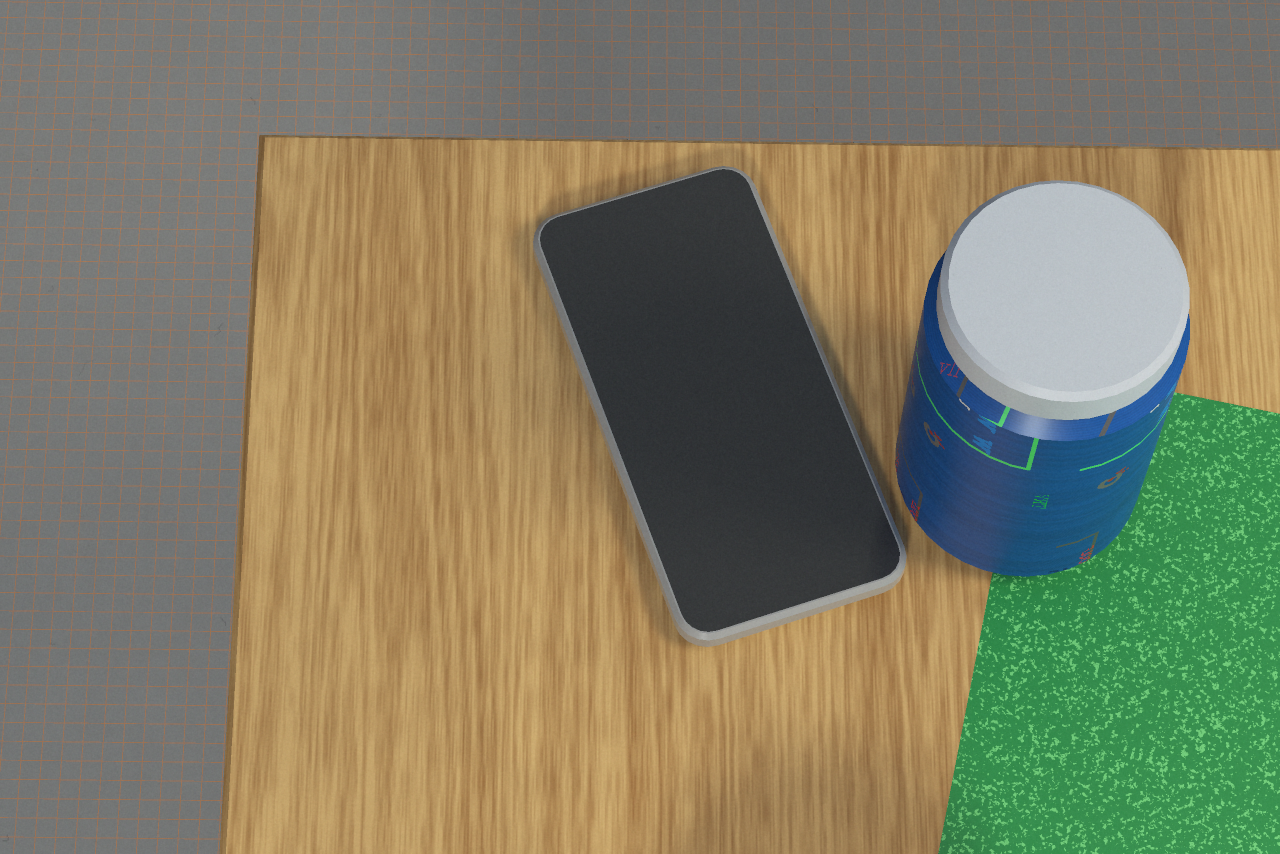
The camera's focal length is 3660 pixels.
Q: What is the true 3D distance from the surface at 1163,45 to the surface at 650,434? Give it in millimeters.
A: Close to 914 mm.
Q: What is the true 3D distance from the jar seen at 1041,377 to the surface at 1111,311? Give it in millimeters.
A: Close to 28 mm.
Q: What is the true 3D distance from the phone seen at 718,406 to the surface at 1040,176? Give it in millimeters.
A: Close to 131 mm.
